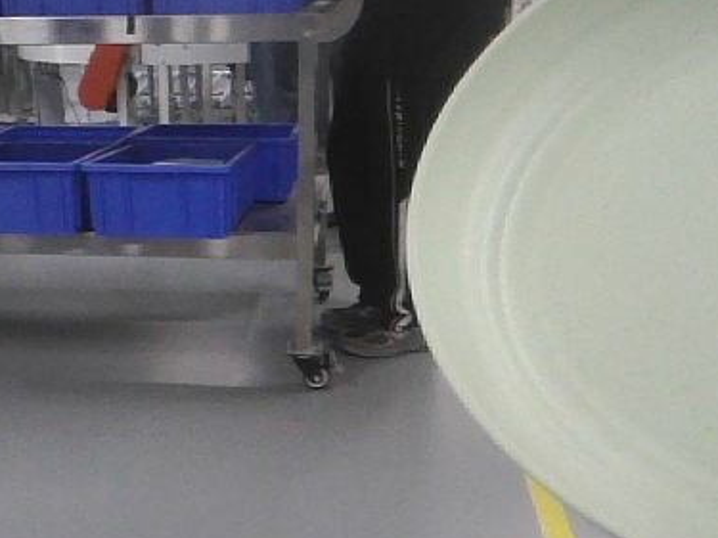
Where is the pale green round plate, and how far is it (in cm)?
(625, 217), 26.9 cm
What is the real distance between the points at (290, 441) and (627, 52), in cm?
186.4
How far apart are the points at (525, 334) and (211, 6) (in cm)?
208.8
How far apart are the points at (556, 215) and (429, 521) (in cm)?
155.2
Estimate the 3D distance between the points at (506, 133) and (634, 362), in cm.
8.9
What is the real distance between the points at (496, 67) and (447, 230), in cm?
5.8
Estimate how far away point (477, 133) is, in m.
0.287
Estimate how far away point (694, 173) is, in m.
0.267
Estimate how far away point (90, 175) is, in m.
2.213
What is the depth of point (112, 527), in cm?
182.4
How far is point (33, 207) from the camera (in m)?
2.285
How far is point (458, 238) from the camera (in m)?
0.275
